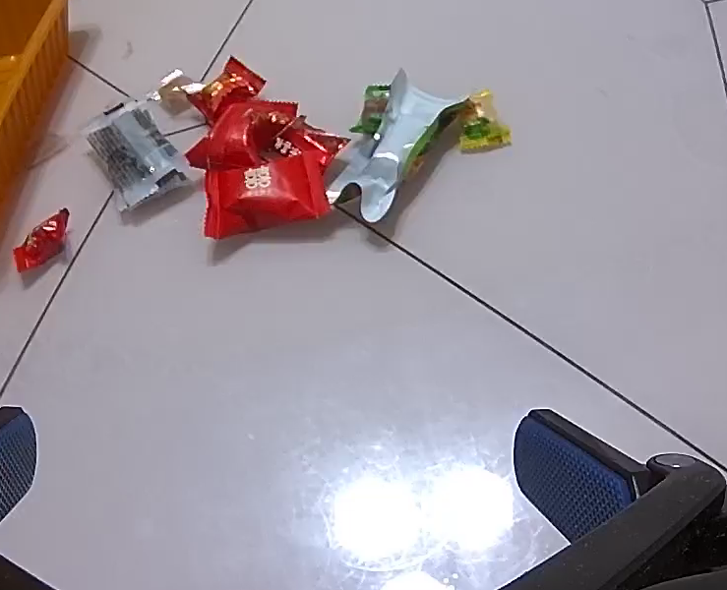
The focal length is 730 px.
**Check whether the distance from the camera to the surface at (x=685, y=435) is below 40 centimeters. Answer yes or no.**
Yes

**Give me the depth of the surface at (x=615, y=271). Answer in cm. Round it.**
Roughly 38 centimeters

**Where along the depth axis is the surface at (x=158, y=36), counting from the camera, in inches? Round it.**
Roughly 22 inches

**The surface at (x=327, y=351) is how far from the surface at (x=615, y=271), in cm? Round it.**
Roughly 16 centimeters

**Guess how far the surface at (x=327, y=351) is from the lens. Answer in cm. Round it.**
Roughly 36 centimeters

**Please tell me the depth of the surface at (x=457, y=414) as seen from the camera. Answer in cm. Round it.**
Roughly 34 centimeters

